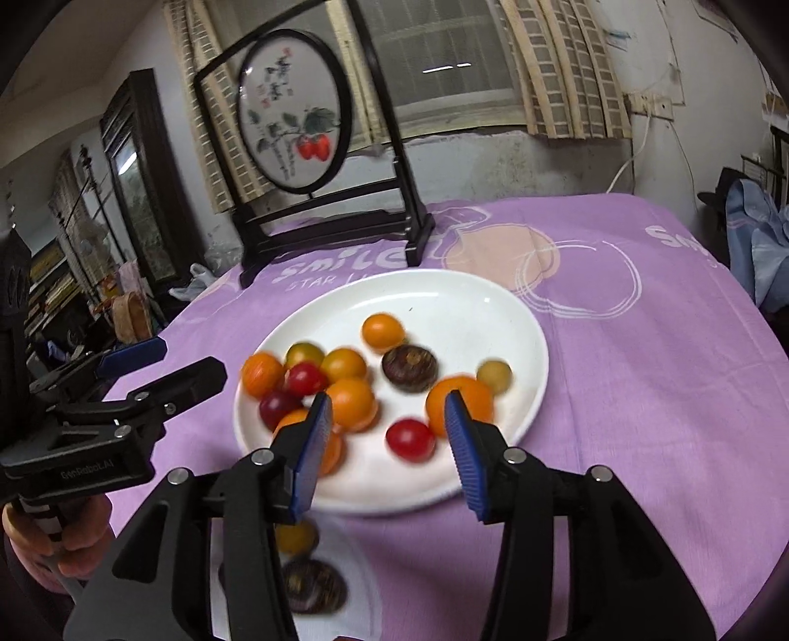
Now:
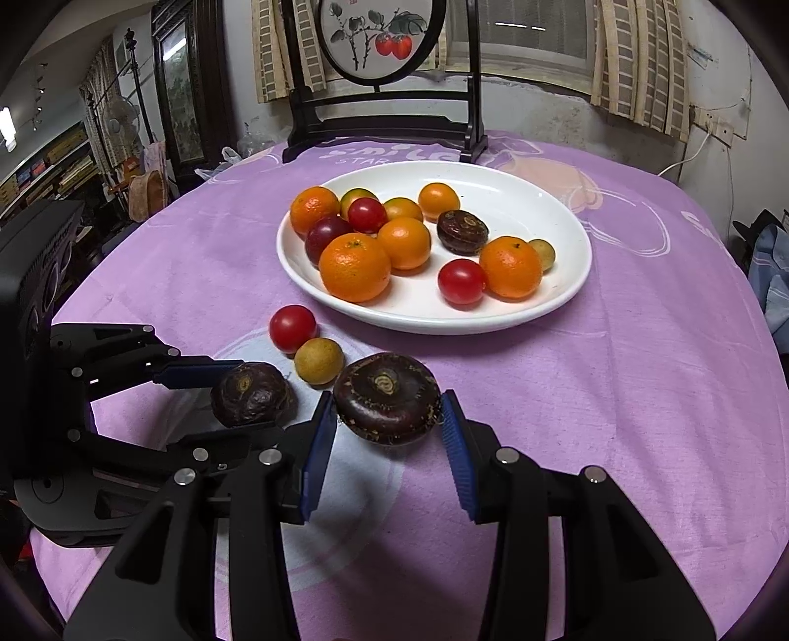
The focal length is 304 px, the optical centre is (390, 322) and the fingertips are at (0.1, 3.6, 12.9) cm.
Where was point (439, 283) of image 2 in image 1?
[388, 445]
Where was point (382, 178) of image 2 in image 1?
[327, 313]
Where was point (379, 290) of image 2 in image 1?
[333, 464]
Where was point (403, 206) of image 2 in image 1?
[345, 359]
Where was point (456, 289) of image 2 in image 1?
[404, 451]
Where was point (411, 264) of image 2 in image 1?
[361, 424]
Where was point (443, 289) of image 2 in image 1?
[392, 452]
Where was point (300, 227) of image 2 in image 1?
[253, 396]
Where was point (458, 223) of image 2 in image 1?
[401, 365]
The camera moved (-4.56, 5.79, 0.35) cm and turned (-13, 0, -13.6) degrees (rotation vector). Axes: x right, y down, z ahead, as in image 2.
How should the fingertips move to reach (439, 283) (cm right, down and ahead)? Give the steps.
Match in image 1: (388, 445)
Lens distortion: too large to triangulate
Depth by eye ≈ 19.0 cm
Right of the camera = (x − centre x) × depth / focal length = (439 − 390) × 19.0 / 304 = 3.1 cm
Down from the camera = (y − centre y) × depth / focal length = (283 − 322) × 19.0 / 304 = -2.4 cm
Offset = (right, down, depth) − fingertips = (3.1, -2.4, 19.0) − (0.1, 3.6, 12.9) = (3.0, -6.0, 6.1) cm
Between the fingers? no
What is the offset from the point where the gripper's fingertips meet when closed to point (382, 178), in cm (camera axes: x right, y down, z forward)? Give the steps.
Match in image 1: (327, 313)
Lens distortion: too large to triangulate
Depth by eye ≈ 30.9 cm
Right of the camera ≈ -0.9 cm
Down from the camera ≈ -15.9 cm
Offset = (right, down, depth) − fingertips = (-0.9, -15.9, 30.9) − (0.1, 3.6, 12.9) = (-1.0, -19.5, 18.0) cm
Between the fingers? no
